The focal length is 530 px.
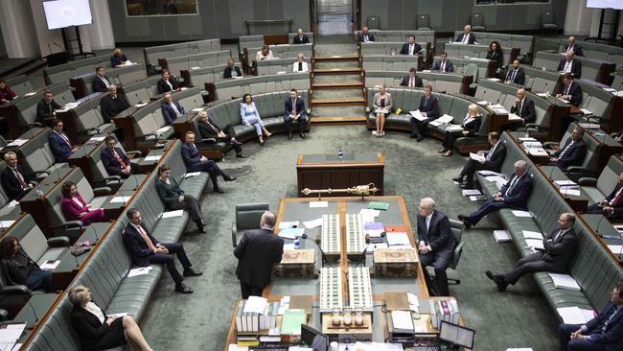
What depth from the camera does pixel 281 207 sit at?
25.0 ft

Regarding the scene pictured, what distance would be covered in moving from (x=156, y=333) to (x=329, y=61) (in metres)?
12.0

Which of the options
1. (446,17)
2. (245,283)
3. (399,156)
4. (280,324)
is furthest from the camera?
(446,17)

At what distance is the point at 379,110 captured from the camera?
41.4 ft

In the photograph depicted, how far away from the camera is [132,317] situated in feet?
19.1

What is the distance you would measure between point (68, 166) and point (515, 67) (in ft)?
34.4

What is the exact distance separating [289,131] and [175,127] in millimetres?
2932

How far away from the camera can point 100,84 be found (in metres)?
13.8

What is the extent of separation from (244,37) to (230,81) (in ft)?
17.4

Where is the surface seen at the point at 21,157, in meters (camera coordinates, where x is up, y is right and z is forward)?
(0.31, -5.12, 9.31)

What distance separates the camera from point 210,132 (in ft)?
37.2

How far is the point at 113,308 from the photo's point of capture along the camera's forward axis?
601 centimetres

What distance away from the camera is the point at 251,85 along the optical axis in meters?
13.7

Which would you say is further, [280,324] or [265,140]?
[265,140]

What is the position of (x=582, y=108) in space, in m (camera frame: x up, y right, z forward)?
(1.45, 5.89, 11.47)

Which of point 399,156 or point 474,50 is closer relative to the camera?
point 399,156

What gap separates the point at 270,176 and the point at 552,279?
5.92 meters

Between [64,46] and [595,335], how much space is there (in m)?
19.3

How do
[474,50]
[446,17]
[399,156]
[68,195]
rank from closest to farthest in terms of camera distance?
[68,195] → [399,156] → [474,50] → [446,17]

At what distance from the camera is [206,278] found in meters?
7.38

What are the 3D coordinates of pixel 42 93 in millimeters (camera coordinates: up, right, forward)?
(1952, -6404, 12562)

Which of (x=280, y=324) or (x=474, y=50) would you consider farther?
(x=474, y=50)

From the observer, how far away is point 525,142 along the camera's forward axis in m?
9.18
